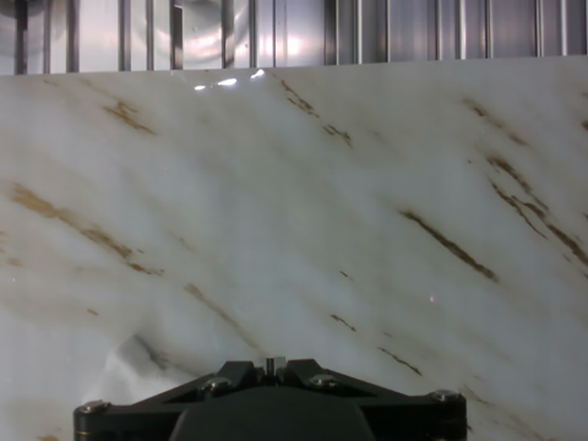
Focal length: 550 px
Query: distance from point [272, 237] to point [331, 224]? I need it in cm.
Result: I get 4.7 cm.
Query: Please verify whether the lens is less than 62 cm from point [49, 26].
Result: Yes
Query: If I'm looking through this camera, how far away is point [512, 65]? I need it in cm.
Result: Depth: 43.6 cm.
